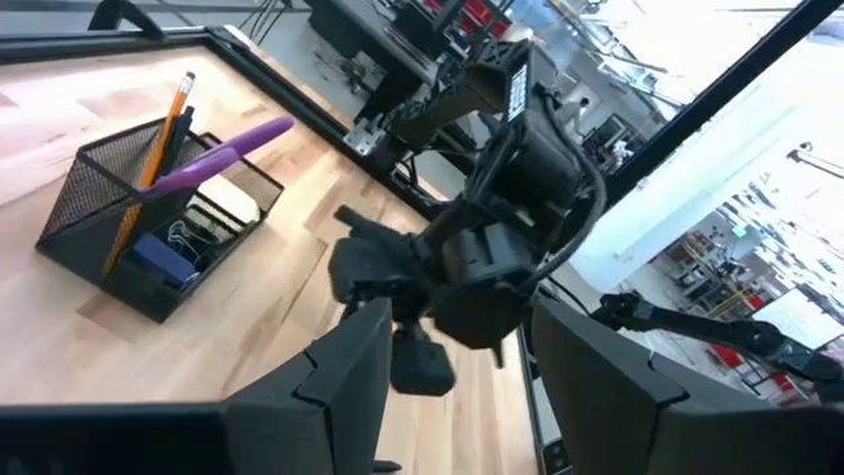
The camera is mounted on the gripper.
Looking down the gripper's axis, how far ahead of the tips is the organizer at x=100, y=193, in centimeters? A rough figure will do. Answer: ~18 centimeters
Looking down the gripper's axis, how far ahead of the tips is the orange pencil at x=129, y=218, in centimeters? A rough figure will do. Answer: ~20 centimeters
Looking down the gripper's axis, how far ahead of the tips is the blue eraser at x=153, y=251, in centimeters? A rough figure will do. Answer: ~21 centimeters
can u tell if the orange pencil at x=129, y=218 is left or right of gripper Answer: Left
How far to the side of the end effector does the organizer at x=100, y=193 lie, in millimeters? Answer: Left 231 millimeters
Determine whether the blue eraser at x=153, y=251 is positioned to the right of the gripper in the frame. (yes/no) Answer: No
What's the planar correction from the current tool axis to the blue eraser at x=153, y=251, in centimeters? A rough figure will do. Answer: Left 22 centimeters; down 6 centimeters
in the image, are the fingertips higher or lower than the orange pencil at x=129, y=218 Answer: Lower
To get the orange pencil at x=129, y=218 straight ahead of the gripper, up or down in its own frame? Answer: Down
